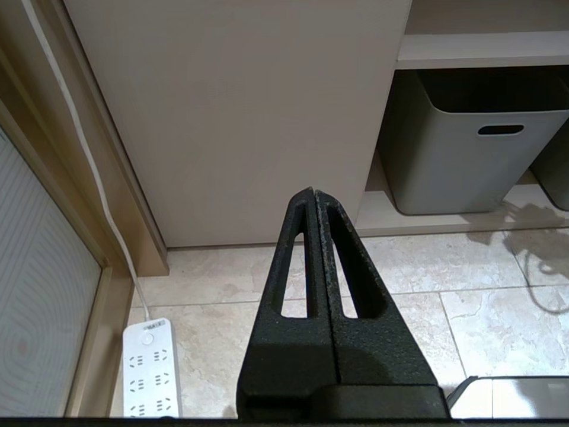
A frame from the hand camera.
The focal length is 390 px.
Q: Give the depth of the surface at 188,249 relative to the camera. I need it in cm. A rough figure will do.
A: approximately 85 centimeters
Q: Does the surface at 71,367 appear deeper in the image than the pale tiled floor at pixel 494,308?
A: no
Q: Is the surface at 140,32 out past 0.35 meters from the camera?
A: yes
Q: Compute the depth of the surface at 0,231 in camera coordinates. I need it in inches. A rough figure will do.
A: approximately 17 inches
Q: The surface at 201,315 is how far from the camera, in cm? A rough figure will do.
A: approximately 76 centimeters
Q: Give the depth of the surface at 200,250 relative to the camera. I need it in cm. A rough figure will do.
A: approximately 85 centimeters
